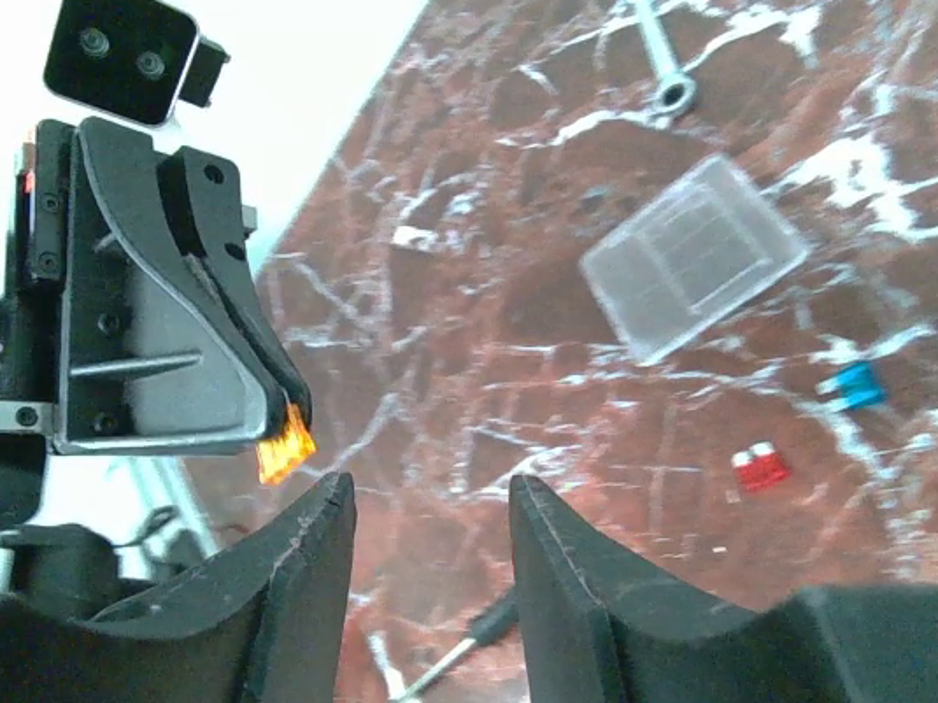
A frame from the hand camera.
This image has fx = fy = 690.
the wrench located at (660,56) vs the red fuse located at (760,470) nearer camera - the red fuse
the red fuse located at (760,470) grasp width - 1.9 cm
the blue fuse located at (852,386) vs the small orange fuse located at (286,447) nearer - the small orange fuse
